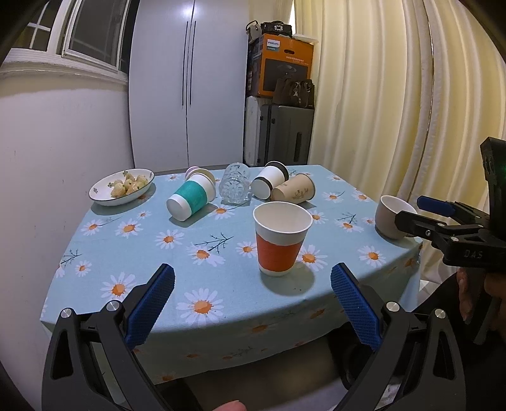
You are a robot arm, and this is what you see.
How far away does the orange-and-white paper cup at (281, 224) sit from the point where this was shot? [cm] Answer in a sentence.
The orange-and-white paper cup at (281, 224) has a depth from the camera of 28.0cm.
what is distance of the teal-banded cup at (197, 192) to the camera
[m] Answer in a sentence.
The camera is separated from the teal-banded cup at (197, 192) by 0.375m.
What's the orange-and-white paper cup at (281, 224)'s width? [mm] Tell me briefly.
The width of the orange-and-white paper cup at (281, 224) is 62mm.
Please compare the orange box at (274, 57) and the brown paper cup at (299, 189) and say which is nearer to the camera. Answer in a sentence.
Comparing the orange box at (274, 57) and the brown paper cup at (299, 189), the smaller distance from the camera belongs to the brown paper cup.
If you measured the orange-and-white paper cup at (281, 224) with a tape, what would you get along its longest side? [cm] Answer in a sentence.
Physically, the orange-and-white paper cup at (281, 224) is about 10.0cm in length.
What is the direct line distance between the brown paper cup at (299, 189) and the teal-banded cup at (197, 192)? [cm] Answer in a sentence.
The estimated distance from the teal-banded cup at (197, 192) to the brown paper cup at (299, 189) is 21.7cm.
